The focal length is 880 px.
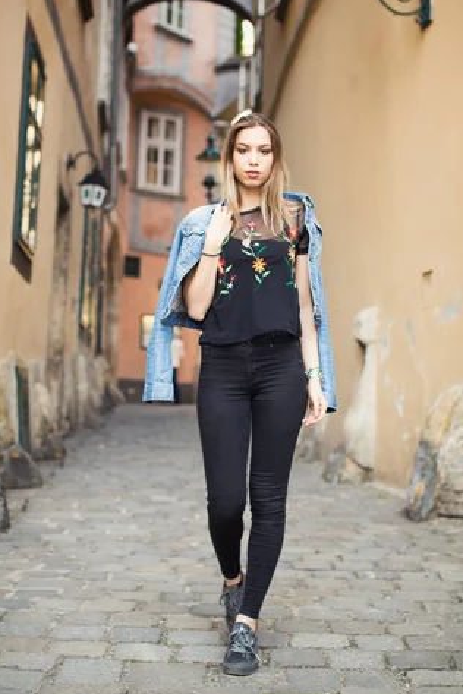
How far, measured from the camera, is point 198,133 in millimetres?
23082

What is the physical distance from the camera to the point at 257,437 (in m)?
2.78

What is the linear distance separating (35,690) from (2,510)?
2.44 metres

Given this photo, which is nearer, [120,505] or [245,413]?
[245,413]

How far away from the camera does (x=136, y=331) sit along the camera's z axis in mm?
22304

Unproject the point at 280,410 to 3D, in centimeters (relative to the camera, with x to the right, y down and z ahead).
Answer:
(15, 20, 273)

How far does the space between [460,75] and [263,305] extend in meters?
3.61

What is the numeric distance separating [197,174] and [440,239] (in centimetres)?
1776

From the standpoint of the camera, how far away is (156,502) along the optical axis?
599 centimetres

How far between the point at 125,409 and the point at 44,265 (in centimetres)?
902

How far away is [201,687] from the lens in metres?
2.51

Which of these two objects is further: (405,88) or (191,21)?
(191,21)

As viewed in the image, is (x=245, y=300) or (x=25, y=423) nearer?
(x=245, y=300)

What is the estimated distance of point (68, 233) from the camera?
35.2 feet

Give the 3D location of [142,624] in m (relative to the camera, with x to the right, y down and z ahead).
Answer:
(-0.32, 0.99, 3.15)

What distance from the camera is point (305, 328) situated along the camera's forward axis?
291 centimetres

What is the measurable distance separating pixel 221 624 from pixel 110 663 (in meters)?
0.60

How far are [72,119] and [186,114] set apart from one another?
13211mm

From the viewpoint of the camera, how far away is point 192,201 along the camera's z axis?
23.1m

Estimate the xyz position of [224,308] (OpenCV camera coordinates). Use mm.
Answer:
(-21, -122, 2759)

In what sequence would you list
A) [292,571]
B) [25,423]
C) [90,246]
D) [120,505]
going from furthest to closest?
[90,246] → [25,423] → [120,505] → [292,571]

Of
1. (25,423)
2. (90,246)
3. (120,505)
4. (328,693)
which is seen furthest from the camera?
(90,246)

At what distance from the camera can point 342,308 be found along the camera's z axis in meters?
8.32
